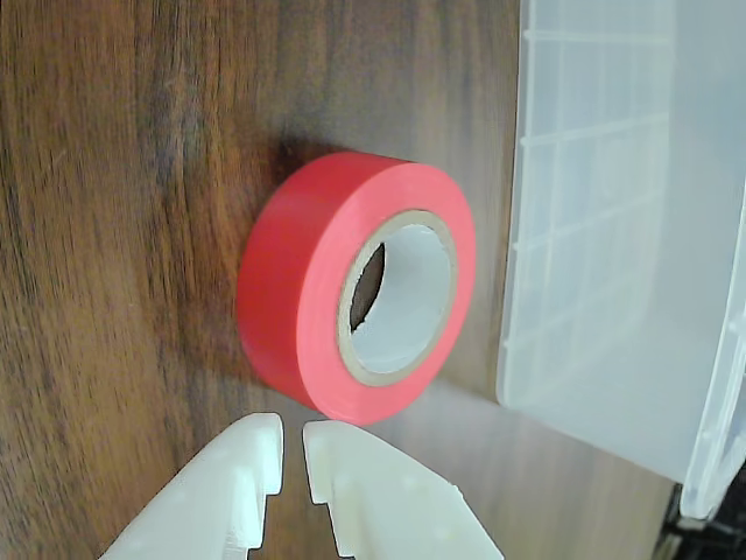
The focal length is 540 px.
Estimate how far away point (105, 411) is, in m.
0.116
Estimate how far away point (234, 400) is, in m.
0.143
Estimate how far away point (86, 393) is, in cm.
11.1
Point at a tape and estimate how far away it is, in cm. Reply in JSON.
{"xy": [351, 203], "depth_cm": 11.8}
